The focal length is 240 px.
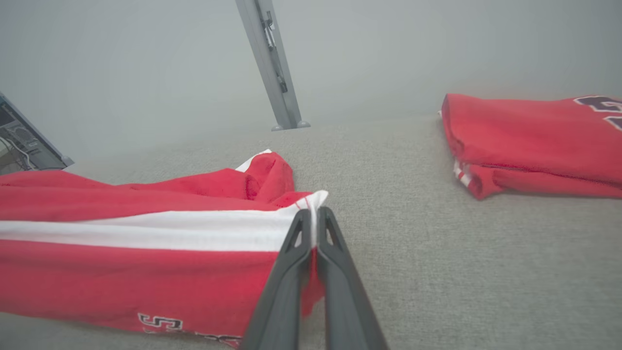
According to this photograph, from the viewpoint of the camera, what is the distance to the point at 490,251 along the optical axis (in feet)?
0.542

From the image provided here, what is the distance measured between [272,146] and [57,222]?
25.2 cm

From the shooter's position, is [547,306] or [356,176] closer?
[547,306]

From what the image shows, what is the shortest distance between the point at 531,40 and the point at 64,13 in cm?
107.2

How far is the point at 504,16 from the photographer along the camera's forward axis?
428mm

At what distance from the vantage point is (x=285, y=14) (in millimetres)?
508

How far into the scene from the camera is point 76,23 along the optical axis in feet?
1.869

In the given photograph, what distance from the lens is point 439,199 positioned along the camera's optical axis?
20.8 centimetres

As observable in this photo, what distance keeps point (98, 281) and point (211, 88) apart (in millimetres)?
635

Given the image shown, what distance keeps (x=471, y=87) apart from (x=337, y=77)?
0.303m

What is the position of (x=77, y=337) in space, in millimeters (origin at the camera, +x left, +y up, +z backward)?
(191, -117, -185)

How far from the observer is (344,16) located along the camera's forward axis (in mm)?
488

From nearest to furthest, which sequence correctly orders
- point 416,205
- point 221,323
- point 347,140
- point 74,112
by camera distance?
point 221,323
point 416,205
point 347,140
point 74,112

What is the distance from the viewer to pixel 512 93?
0.513 m

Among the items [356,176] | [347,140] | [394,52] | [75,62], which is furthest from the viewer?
[75,62]

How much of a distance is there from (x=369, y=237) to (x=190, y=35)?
0.646 metres

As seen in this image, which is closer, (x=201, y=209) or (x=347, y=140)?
(x=201, y=209)

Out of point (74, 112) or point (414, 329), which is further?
point (74, 112)

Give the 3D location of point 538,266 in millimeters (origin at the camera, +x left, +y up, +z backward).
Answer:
(-150, -47, -151)

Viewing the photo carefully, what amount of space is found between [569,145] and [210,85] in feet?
2.323

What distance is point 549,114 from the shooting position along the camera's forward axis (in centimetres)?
22.6

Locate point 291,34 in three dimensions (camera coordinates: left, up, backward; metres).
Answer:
(0.044, 0.362, -0.533)

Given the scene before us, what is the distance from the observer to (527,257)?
0.157 m
